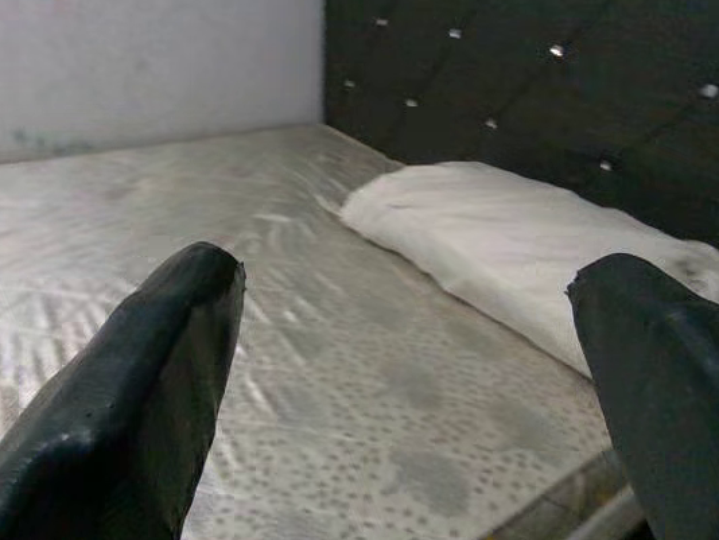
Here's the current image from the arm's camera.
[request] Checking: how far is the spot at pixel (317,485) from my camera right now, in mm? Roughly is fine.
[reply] roughly 591 mm
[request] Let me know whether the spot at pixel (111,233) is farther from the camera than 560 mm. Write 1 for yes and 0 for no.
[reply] 1
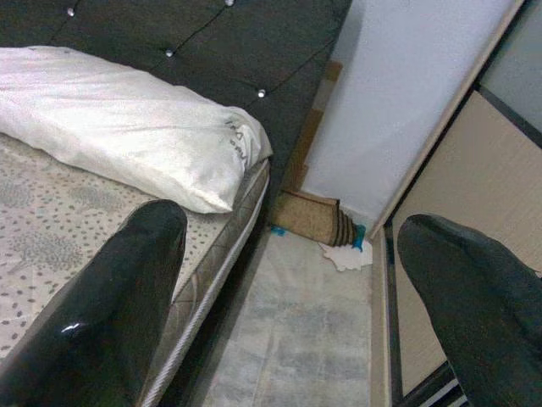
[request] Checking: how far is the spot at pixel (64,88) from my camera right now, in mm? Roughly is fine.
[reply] roughly 680 mm
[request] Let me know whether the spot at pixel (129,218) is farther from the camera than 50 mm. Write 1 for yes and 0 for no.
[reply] 1
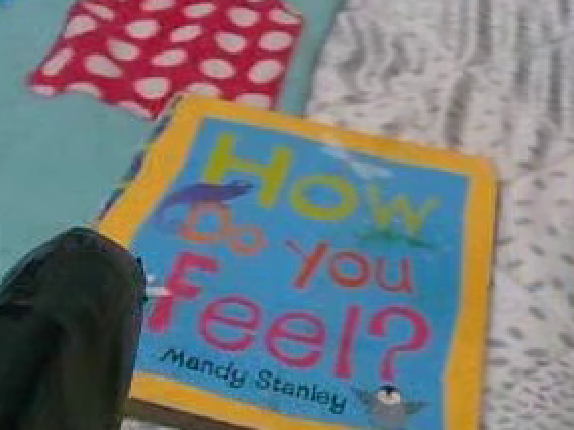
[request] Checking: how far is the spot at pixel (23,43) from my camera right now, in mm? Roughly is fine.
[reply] roughly 473 mm
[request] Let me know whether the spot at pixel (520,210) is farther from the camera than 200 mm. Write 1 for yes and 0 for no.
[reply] 1
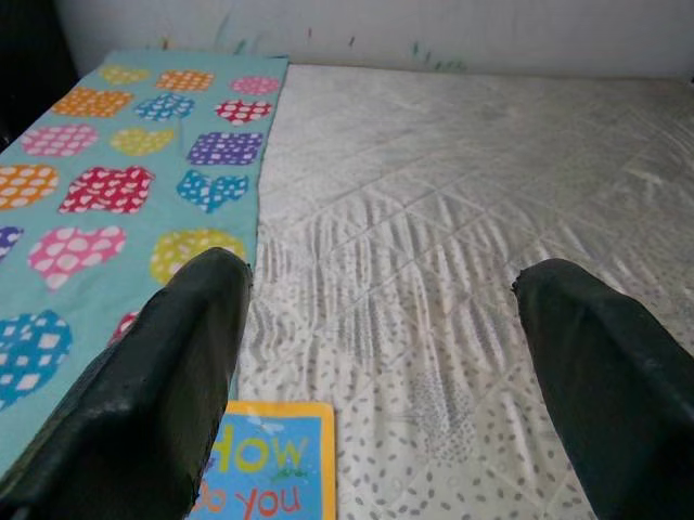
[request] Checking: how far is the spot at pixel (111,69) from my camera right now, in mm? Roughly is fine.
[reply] roughly 1123 mm
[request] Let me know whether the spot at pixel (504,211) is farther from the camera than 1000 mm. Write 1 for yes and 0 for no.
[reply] 0
